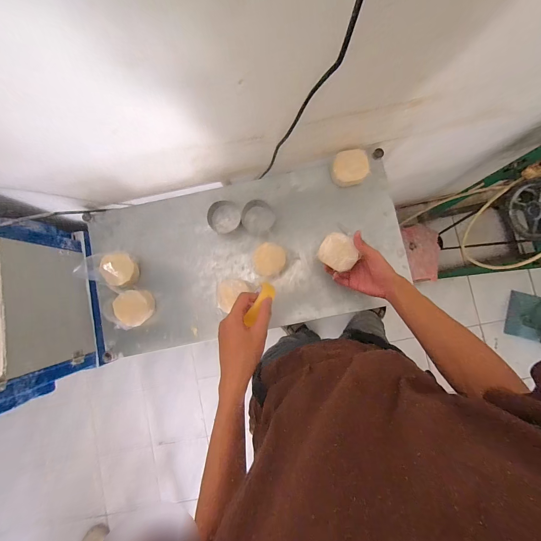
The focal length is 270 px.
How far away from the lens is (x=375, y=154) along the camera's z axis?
2.175ft

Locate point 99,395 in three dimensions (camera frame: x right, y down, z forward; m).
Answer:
(-0.934, 0.682, 1.449)

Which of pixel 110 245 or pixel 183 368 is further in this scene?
pixel 183 368

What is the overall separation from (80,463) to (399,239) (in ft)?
6.911

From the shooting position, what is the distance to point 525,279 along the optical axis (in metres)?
1.354

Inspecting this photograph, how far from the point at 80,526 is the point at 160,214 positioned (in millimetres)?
2054

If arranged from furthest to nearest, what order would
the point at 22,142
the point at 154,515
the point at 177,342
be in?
the point at 154,515 → the point at 177,342 → the point at 22,142

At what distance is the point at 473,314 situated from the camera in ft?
4.468

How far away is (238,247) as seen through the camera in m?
0.696

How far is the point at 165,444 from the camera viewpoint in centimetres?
145.0

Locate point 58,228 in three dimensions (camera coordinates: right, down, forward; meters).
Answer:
(-0.578, -0.115, 0.727)

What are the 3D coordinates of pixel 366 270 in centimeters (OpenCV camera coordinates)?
(19.8, -0.1, 55.2)

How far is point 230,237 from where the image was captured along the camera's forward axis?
0.700 metres

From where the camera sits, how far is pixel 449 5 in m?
0.498

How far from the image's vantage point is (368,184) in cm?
68.0

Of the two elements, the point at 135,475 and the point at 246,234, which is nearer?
the point at 246,234

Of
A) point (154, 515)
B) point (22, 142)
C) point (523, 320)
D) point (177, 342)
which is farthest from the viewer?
point (154, 515)

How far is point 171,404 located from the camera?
1482 mm

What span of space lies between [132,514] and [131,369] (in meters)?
0.797

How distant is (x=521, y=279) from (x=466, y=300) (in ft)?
0.925

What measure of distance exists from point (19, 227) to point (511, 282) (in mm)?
1948

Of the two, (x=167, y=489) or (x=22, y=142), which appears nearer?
(x=22, y=142)

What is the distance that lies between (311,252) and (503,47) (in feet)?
2.019
